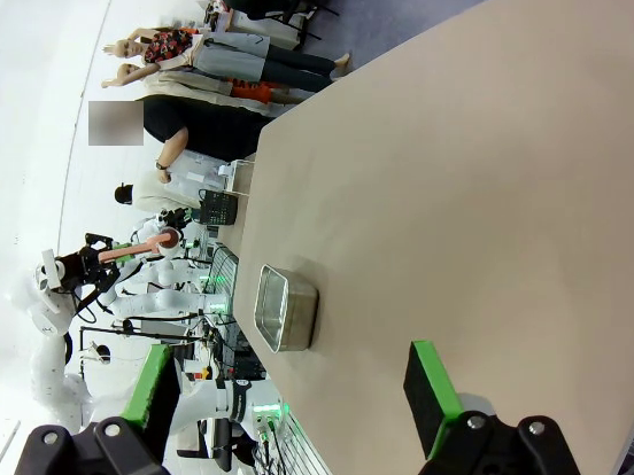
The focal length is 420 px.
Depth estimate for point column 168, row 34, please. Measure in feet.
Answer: 8.4
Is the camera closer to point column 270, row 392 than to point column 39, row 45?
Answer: yes
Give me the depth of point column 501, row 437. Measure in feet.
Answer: 0.3
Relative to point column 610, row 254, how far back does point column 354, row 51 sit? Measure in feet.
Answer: 8.3
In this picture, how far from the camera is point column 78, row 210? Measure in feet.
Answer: 13.1
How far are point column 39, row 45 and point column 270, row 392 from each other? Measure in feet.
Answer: 15.1
